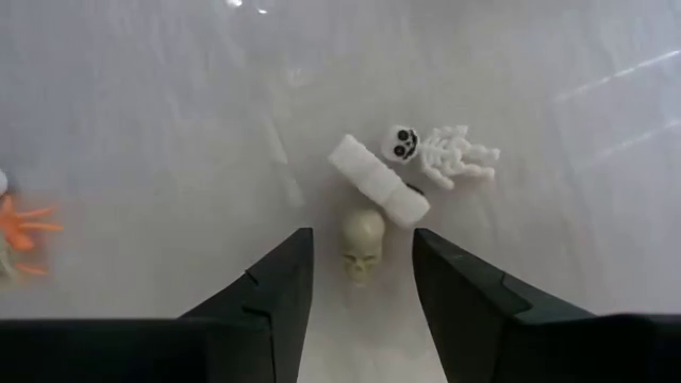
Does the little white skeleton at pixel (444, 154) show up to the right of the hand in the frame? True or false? True.
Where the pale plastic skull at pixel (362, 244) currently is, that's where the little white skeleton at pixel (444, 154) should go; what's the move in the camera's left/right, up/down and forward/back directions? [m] Left by 0.024 m, down by 0.027 m, forward by 0.003 m.
